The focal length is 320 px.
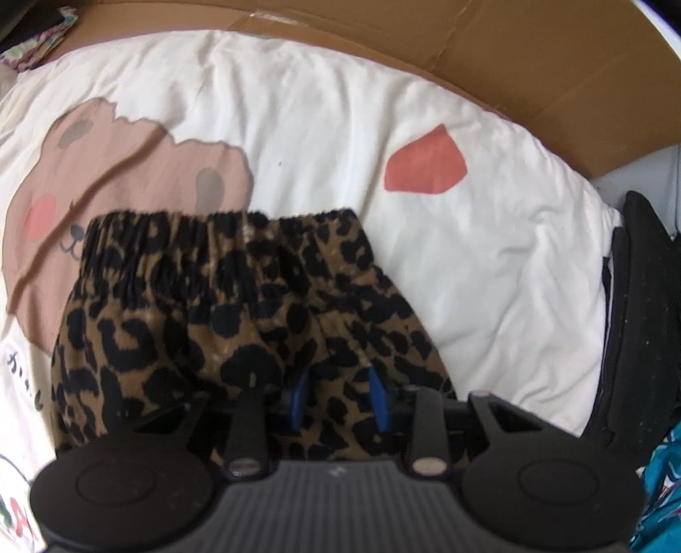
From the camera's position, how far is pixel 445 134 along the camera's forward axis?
0.228 metres

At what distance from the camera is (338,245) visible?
0.175m

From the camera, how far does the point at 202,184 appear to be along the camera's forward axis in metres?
0.179

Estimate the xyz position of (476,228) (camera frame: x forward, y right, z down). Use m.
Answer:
(0.220, 0.103, -0.049)

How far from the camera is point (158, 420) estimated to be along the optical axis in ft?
0.234

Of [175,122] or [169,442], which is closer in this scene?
[169,442]

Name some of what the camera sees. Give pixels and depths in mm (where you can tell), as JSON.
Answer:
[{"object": "leopard shorts", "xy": [238, 315]}, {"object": "brown bear", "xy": [128, 170], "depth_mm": 166}, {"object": "elastic waistband", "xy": [204, 230], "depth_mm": 140}, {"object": "white quilt", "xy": [490, 264], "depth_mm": 218}]

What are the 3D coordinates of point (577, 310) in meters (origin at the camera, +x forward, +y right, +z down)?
(0.227, 0.215, 0.015)

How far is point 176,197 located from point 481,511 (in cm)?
20.9

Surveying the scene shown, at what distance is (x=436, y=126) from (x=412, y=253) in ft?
0.391

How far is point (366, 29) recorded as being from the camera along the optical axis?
24.0 centimetres

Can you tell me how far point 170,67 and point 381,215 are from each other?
0.713ft

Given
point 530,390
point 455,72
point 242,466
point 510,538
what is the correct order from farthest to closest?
point 455,72, point 530,390, point 242,466, point 510,538

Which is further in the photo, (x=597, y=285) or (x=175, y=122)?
(x=597, y=285)

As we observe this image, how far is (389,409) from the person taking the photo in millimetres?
95

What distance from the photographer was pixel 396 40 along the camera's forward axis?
0.242m

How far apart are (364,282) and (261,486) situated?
13.3 centimetres

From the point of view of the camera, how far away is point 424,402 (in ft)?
0.293
